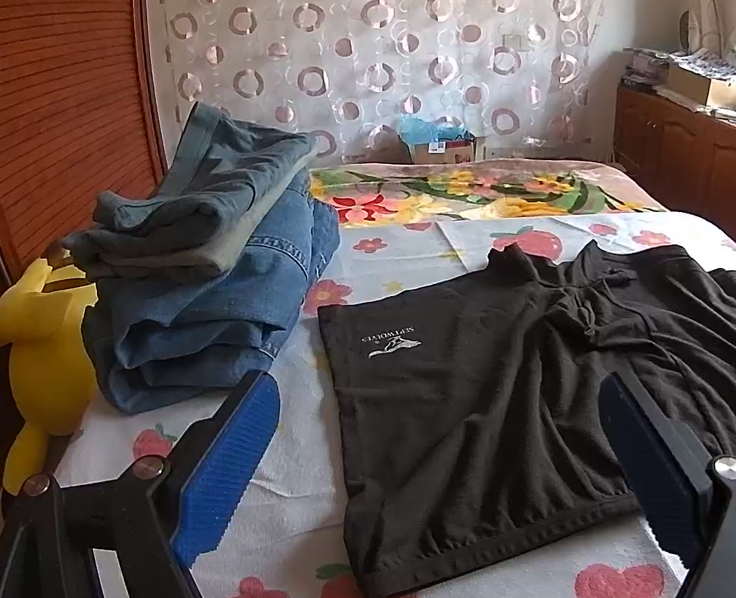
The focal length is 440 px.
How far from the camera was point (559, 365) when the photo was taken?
0.927ft

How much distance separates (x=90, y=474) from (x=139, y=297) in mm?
129

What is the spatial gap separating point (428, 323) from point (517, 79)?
77.98 inches

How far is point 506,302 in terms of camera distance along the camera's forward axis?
0.356 metres

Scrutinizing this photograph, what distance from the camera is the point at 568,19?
1.691m

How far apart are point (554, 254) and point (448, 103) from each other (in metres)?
1.781

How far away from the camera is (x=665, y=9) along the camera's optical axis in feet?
5.281

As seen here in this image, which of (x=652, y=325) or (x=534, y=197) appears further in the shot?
(x=534, y=197)

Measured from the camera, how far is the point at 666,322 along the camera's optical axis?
11.91 inches

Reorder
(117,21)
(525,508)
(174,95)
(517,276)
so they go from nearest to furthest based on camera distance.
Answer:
(525,508) → (517,276) → (117,21) → (174,95)

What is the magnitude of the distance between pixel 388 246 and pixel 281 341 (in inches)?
7.22

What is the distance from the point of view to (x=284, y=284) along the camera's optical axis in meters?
0.312

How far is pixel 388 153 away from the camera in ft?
6.848

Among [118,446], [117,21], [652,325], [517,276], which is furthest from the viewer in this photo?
[117,21]

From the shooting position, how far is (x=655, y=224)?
462 mm

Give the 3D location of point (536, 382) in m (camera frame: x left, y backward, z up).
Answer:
(-0.109, -0.276, -0.057)

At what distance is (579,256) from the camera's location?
1.312ft

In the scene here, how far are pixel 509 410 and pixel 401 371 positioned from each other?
3.20 inches

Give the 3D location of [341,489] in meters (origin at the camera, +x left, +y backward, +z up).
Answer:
(0.018, -0.238, -0.108)

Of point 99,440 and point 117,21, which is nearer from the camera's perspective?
point 99,440

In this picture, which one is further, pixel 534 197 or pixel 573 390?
pixel 534 197

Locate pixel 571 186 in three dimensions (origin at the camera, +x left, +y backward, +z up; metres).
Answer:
(-0.639, -1.282, 0.356)

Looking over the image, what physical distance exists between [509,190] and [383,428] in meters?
1.163
